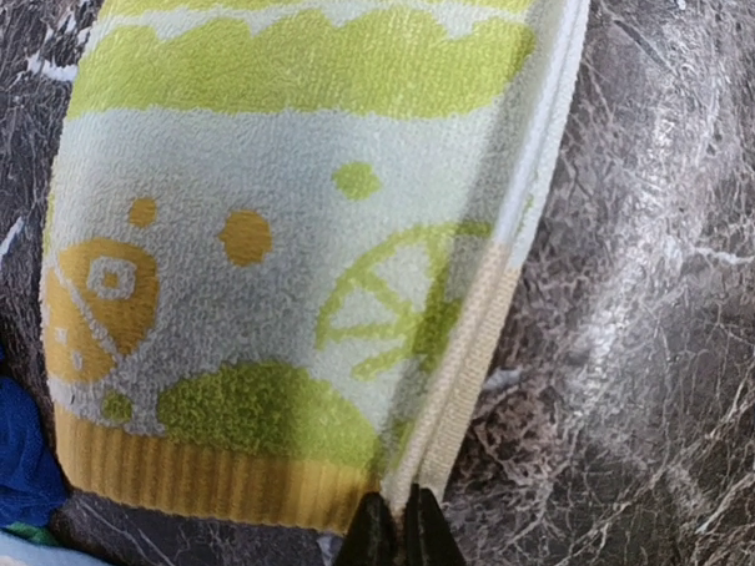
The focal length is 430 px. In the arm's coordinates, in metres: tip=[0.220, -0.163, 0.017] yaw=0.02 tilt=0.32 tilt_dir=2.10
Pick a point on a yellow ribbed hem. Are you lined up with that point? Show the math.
Yellow ribbed hem: pixel (140, 471)
Spot straight below the gripper: (399, 507)
Gap right in the picture ~ -0.060 m
Gap up in the picture ~ 0.010 m
Picture right, in the arm's axes = (cos(yaw), sin(yaw)) = (cos(0.02), sin(0.02)) = (1.000, 0.020)
Picture up, in the arm's axes = (-sin(yaw), cos(yaw)) = (-0.020, 1.000)
Move = gap right * picture right + gap up * picture up = -0.060 * (1.000, 0.020) + 0.010 * (-0.020, 1.000) = (-0.060, 0.009) m
Target = tip + move = (0.220, -0.163) + (-0.060, 0.009) = (0.160, -0.154) m
Distance to move = sqrt((-0.060)**2 + 0.009**2) = 0.061 m
Lined up (within 0.02 m)? 0.061 >= 0.02, so no
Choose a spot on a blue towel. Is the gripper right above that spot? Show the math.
Blue towel: pixel (45, 490)
Spot straight below the gripper: (399, 507)
Gap right in the picture ~ -0.139 m
Gap up in the picture ~ -0.027 m (as if seen from straight overhead; perspective puts the point's pixel above the landing spot)
Picture right, in the arm's axes = (cos(yaw), sin(yaw)) = (cos(0.02), sin(0.02)) = (1.000, 0.020)
Picture up, in the arm's axes = (-sin(yaw), cos(yaw)) = (-0.020, 1.000)
Move = gap right * picture right + gap up * picture up = -0.139 * (1.000, 0.020) + (-0.027) * (-0.020, 1.000) = (-0.138, -0.030) m
Target = tip + move = (0.220, -0.163) + (-0.138, -0.030) = (0.082, -0.193) m
Distance to move = sqrt((-0.138)**2 + (-0.030)**2) = 0.141 m
Lined up (within 0.02 m)? 0.141 >= 0.02, so no
